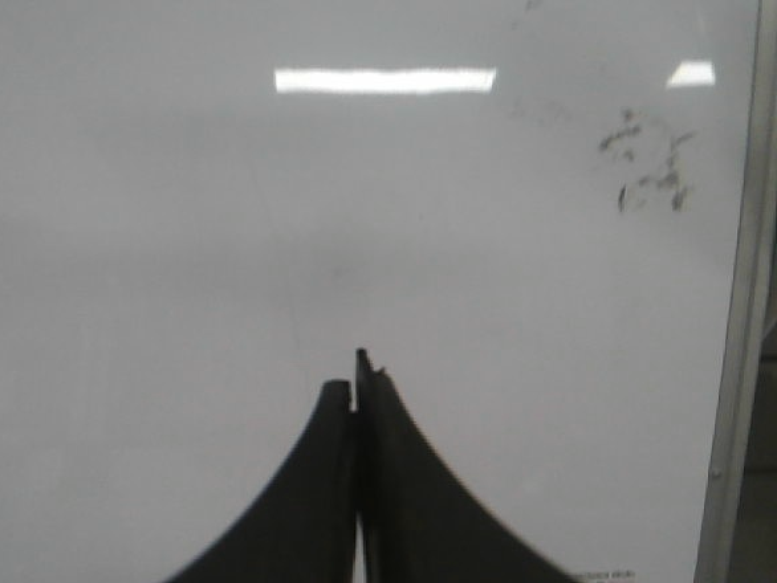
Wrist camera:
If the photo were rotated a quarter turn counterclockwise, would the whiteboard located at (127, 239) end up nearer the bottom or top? bottom
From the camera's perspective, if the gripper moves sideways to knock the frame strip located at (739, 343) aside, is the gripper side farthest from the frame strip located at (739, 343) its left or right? left
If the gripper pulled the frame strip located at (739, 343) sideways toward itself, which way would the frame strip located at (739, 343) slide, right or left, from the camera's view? left
